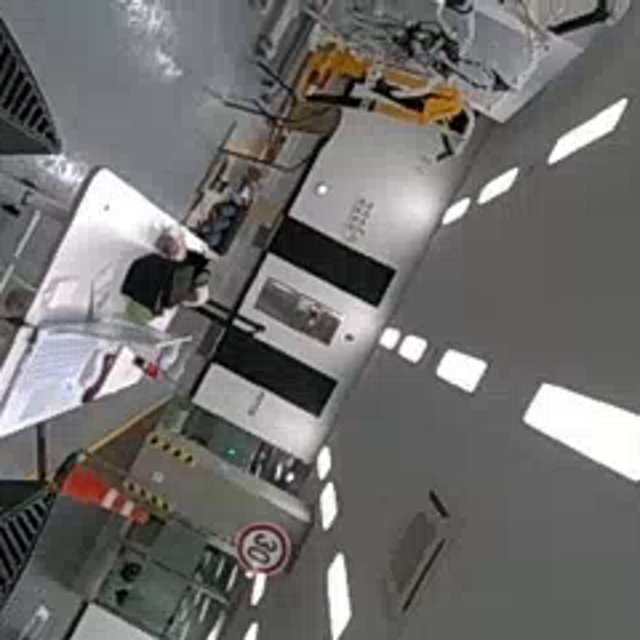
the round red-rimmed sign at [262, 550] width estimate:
0.47 meters
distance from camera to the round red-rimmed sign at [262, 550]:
5.05 meters
